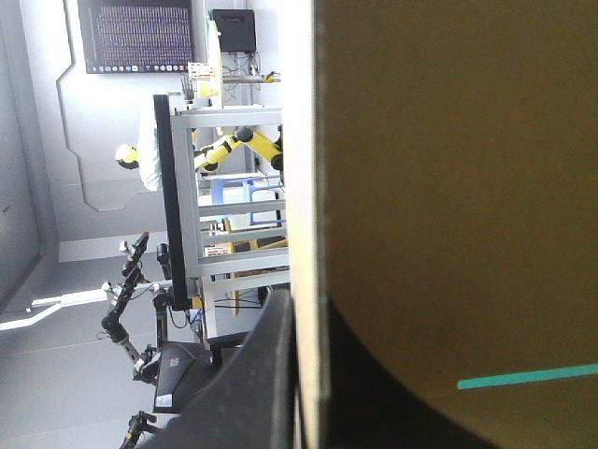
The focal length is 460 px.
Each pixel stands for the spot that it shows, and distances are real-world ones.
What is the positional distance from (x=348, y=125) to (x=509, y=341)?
57 mm

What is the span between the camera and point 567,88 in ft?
0.270

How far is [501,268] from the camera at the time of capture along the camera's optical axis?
0.091m

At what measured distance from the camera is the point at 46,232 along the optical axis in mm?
4455

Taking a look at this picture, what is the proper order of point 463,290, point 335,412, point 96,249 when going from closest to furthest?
point 335,412, point 463,290, point 96,249

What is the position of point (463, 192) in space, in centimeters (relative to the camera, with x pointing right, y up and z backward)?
(3.1, 0.2, -8.5)

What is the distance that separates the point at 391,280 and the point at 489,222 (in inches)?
0.84

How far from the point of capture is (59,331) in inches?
152.58

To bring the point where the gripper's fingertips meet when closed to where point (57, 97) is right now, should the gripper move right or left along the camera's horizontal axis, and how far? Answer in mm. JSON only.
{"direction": "left", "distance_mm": 2157}

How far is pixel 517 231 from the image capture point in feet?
0.291

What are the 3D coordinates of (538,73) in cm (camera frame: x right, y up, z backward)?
(4.2, 2.2, -8.1)

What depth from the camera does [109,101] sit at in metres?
4.403

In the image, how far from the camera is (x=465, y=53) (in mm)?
78

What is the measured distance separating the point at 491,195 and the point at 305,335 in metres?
0.047

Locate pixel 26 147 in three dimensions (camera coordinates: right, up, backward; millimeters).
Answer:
(-2438, 493, -4239)

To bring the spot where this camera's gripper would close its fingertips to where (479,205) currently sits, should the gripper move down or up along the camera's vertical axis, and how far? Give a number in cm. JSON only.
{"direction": "up", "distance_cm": 3.1}

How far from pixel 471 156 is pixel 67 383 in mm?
4038

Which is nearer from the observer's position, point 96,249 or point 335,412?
point 335,412

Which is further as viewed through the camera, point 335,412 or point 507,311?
point 507,311

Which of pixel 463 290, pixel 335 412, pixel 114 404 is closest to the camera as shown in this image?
pixel 335 412

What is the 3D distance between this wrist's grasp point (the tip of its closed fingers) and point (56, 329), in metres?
4.387

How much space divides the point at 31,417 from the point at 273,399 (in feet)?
12.868

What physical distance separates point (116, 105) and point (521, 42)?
15.657 feet

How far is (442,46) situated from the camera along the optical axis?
7.8 cm

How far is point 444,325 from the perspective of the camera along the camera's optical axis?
3.65 inches

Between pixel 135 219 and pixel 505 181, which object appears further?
pixel 135 219

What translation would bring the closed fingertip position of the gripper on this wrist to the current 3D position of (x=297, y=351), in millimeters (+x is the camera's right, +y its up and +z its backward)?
(-1, 1, 25)
